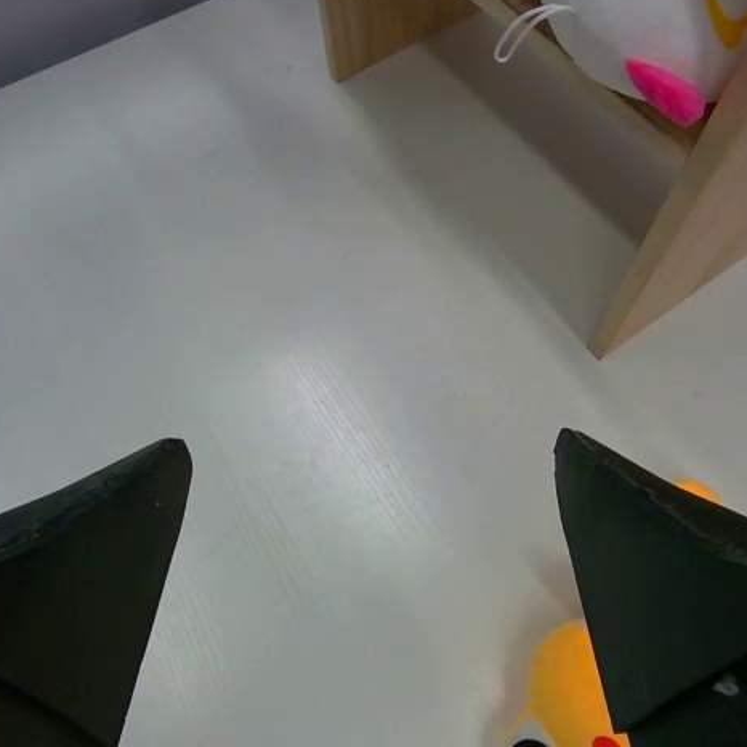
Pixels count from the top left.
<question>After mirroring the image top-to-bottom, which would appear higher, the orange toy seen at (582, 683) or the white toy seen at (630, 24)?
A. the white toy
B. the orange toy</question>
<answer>B</answer>
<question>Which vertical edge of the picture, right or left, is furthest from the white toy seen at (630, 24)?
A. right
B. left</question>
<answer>B</answer>
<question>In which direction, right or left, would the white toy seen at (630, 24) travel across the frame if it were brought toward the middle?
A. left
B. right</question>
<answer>A</answer>
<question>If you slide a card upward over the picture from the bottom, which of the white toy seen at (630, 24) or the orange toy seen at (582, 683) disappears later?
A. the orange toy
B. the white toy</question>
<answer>B</answer>
